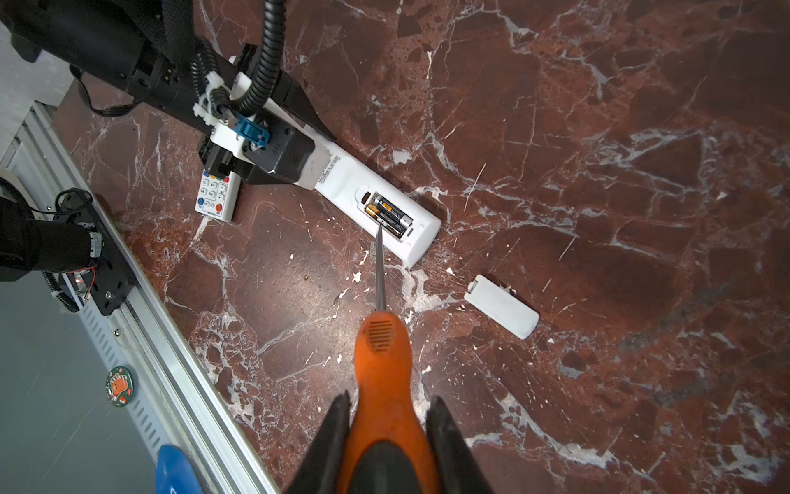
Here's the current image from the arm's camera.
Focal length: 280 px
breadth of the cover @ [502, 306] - 2.5 centimeters.
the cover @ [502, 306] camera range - 24.1 centimeters.
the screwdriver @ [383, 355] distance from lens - 9.9 centimeters.
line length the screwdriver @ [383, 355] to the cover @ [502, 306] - 17.6 centimeters.
